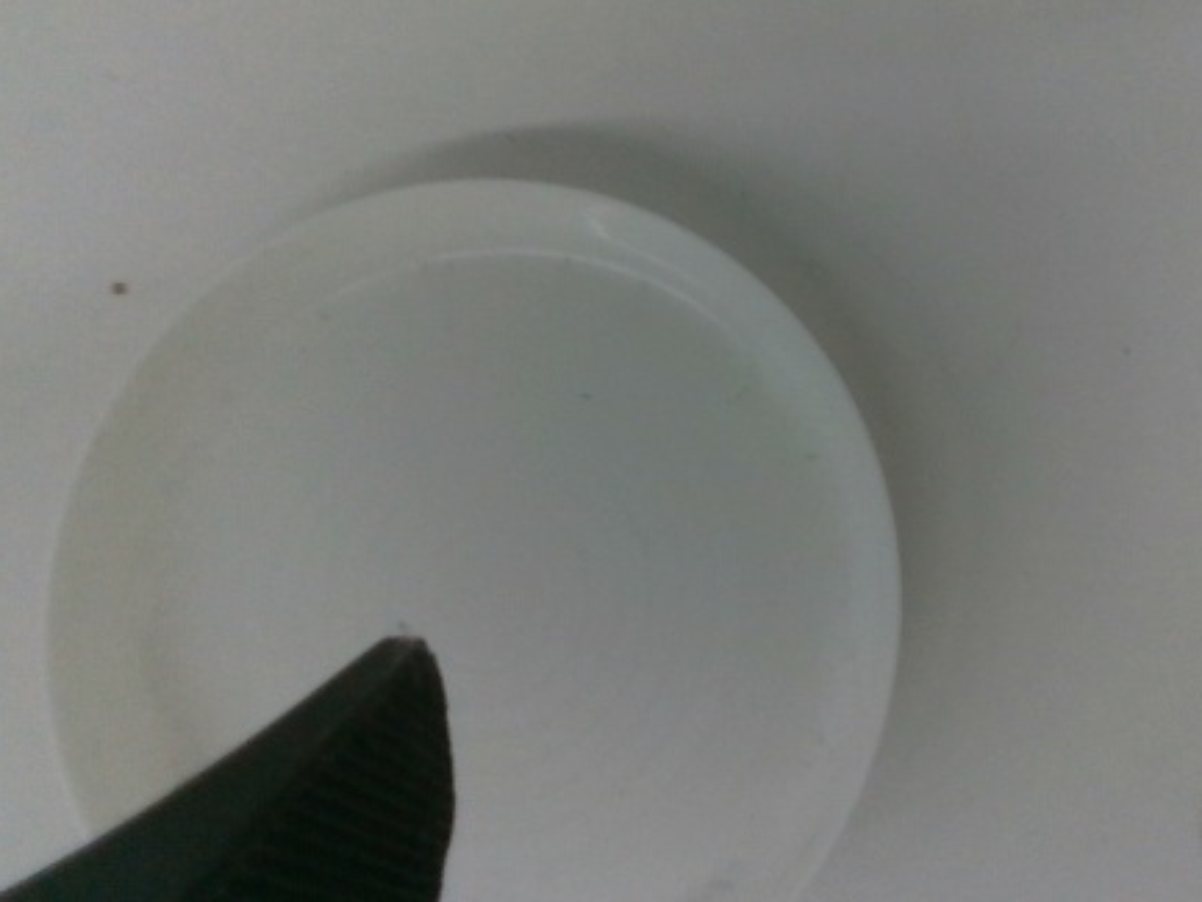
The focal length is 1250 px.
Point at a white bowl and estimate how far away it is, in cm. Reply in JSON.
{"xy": [473, 528], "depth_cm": 28.9}
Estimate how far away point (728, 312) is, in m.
0.292
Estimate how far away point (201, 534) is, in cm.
29.3
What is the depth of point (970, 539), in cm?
28.4
